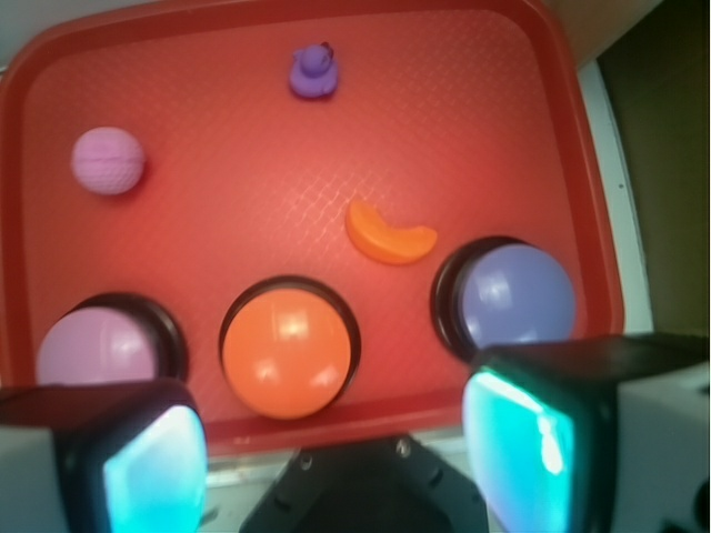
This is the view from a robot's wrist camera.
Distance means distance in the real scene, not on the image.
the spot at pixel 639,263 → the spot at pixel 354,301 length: 21.7 centimeters
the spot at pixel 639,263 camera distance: 25.9 centimeters
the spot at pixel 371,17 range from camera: 25.5 centimeters
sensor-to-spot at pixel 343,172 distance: 24.6 centimeters
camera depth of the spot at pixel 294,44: 25.1 centimeters
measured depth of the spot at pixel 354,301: 23.9 centimeters
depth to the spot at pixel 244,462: 22.9 centimeters
